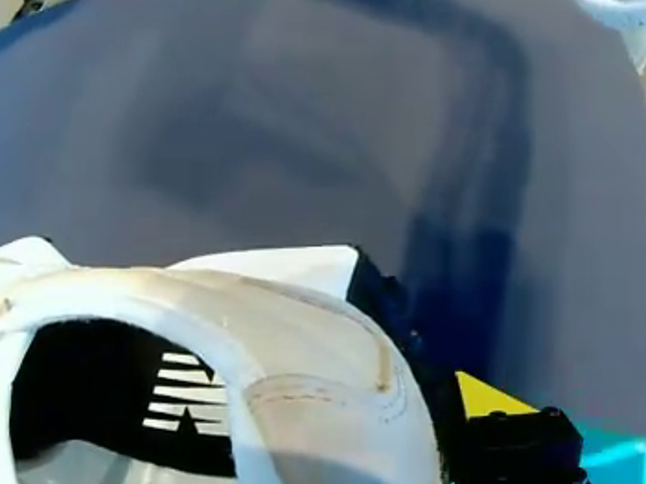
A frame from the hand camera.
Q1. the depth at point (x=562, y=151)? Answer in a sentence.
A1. Looking through the camera, point (x=562, y=151) is about 0.38 m away.

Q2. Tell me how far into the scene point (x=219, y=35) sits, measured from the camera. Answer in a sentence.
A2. Point (x=219, y=35) appears at a camera distance of 0.46 m.

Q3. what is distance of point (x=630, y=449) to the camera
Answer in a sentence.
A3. Measured from the camera, point (x=630, y=449) is 0.18 m away.

